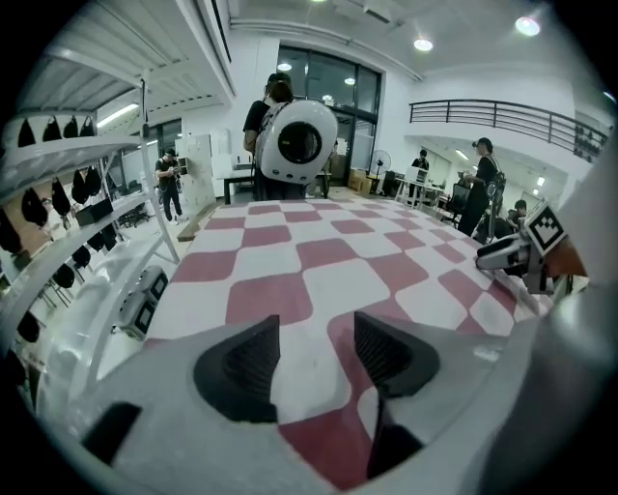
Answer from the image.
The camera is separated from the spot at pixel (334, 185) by 4.70 m.
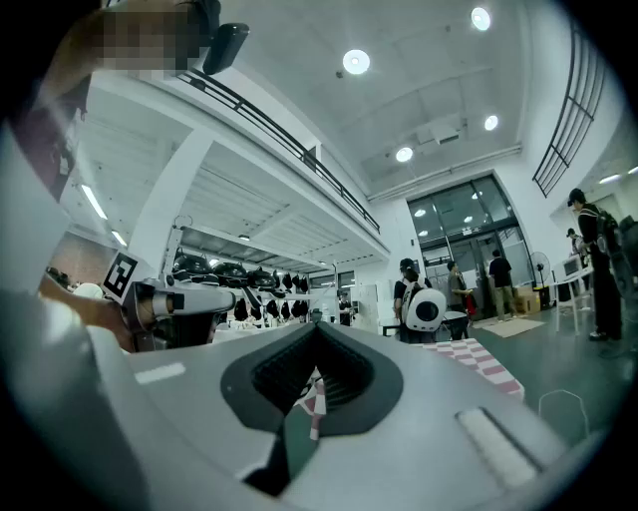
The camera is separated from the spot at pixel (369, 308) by 4.38 m.
